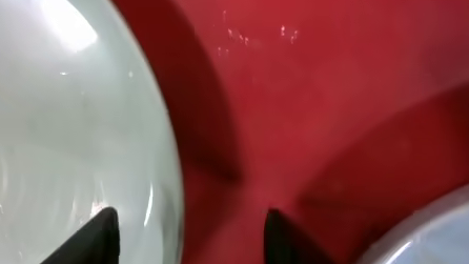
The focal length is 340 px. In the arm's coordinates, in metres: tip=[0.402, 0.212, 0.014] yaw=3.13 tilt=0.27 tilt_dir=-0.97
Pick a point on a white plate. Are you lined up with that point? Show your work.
White plate: pixel (13, 119)
Where the gripper would land: (200, 193)
Error right in the picture ≈ -0.063 m
Error up in the picture ≈ 0.023 m
Picture right, in the arm's axes = (cos(yaw), sin(yaw)) = (cos(3.13), sin(3.13)) = (-1.000, 0.012)
Picture up, in the arm's axes = (-sin(yaw), cos(yaw)) = (-0.012, -1.000)
Move = error right × picture right + error up × picture up = -0.063 × (-1.000, 0.012) + 0.023 × (-0.012, -1.000) = (0.063, -0.024) m
New position = tip + move = (0.402, 0.212) + (0.063, -0.024) = (0.465, 0.188) m
Distance to move = √(0.063² + (-0.024)²) = 0.067 m
Lined up (within 0.02 m)? 0.067 ≥ 0.02, so no
